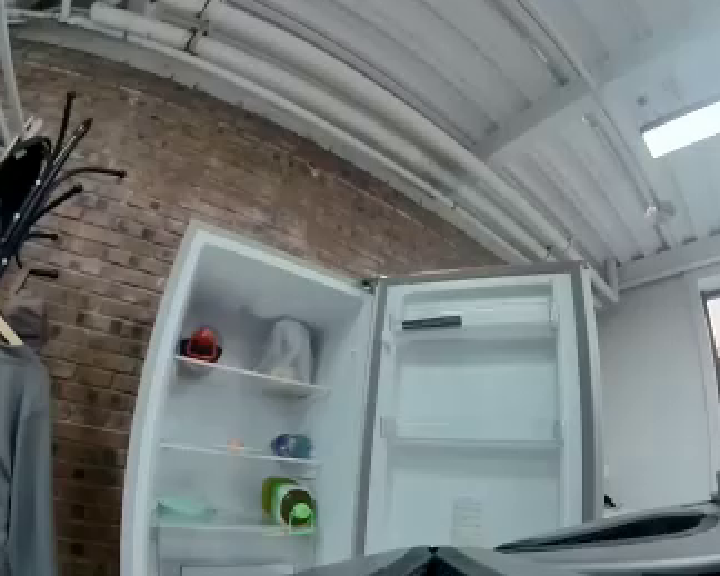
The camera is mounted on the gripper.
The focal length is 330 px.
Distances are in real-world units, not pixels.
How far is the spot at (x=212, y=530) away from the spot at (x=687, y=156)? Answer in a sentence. In the real scene, the spot at (x=212, y=530) and the spot at (x=687, y=156) are separated by 308.8 cm, point to point.
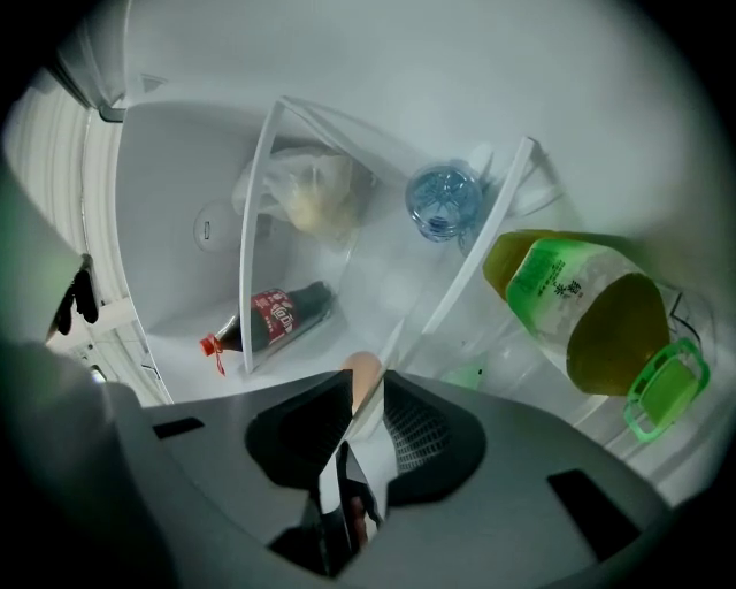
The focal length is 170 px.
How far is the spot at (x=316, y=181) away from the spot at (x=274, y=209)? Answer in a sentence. In the real scene, the spot at (x=316, y=181) and the spot at (x=274, y=209) are separated by 11.8 cm, point to point.
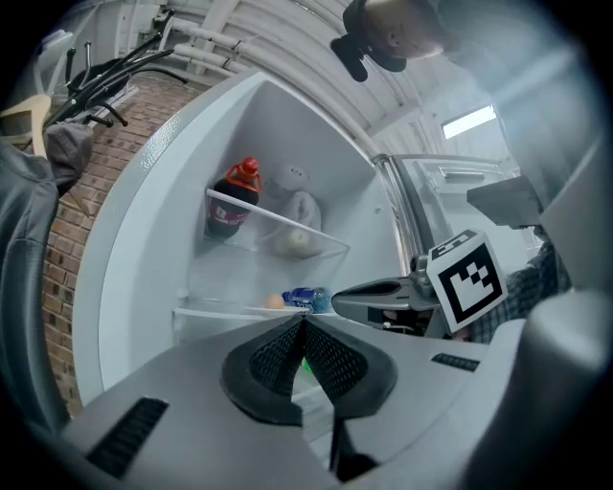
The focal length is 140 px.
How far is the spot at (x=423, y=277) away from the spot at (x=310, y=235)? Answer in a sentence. In the real scene, the spot at (x=423, y=277) and the spot at (x=310, y=235) are separated by 37.3 cm, point to point.
